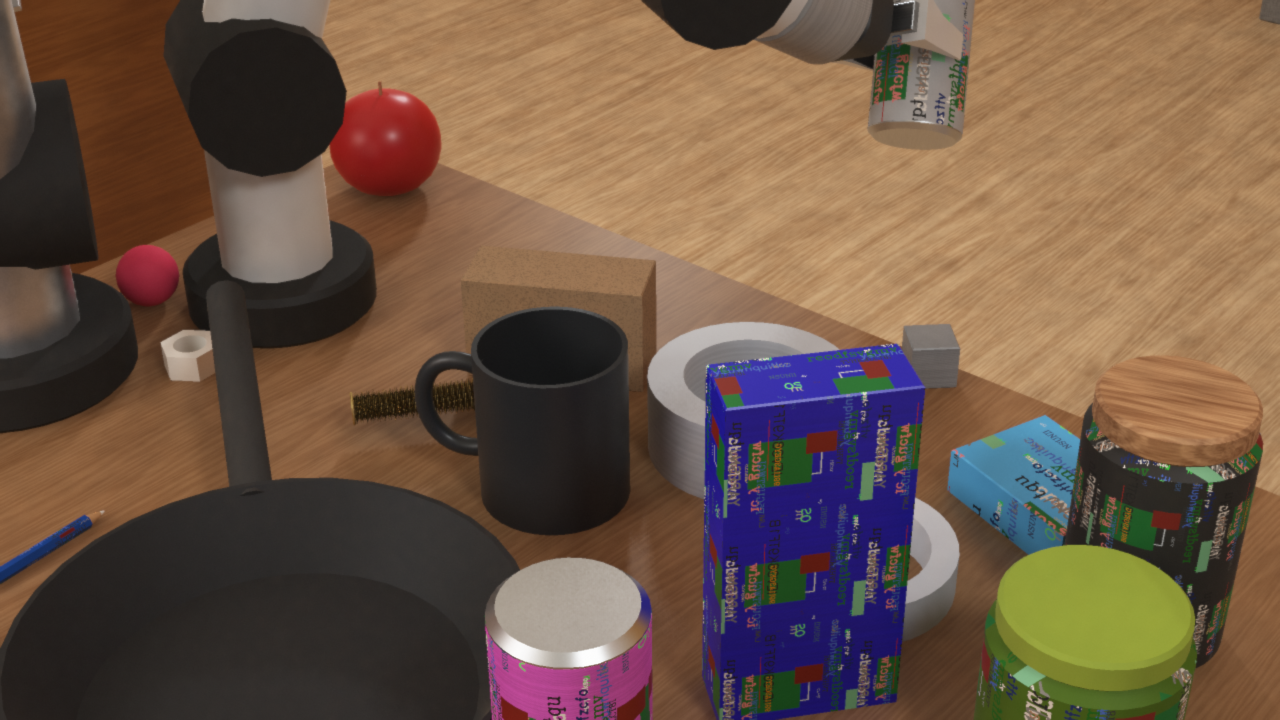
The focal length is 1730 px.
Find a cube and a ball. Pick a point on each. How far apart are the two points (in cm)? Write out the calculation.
Cube: pixel (932, 354), depth ≈ 102.5 cm
Ball: pixel (147, 275), depth ≈ 110.7 cm
Difference across the image ≈ 49.1 cm
Depth difference = 110.7 - 102.5 = 8.2 cm
Total distance = √(difference across the image² + depth difference²) = √(49.1² + 8.2²) = 49.8 cm
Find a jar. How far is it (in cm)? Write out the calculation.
Position in the image: (1171, 476)
Edges: (1073, 487), (1246, 525)
Apparent size = √((1246 - 1073)² + (525 - 487)²) = 177 px
True size ≈ 7.7 cm
Depth = focal length · true size / apparent size = 1730 · 7.7 / 177 = 75.3 cm
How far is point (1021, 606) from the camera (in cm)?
71.9
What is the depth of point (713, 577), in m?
0.768
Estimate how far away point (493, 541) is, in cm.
84.3
